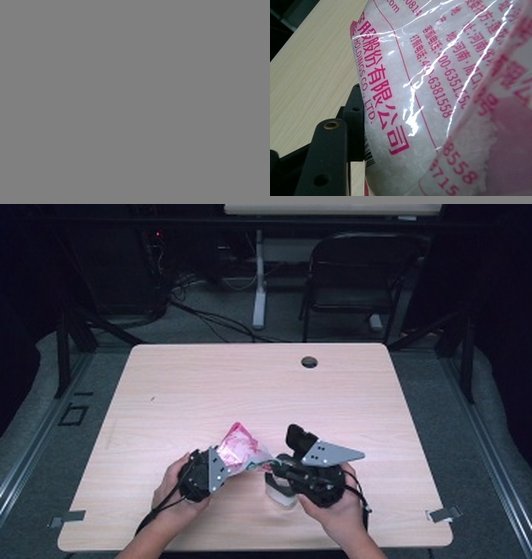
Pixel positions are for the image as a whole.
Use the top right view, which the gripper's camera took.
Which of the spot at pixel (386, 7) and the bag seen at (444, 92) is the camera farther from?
The spot at pixel (386, 7).
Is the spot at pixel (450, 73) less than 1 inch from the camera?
No.
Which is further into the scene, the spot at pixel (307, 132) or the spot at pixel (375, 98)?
The spot at pixel (307, 132).
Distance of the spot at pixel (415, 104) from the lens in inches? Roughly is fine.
3 inches.
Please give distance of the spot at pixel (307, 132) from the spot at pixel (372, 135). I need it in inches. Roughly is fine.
8 inches.
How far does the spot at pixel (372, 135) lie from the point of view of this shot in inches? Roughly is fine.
3 inches.
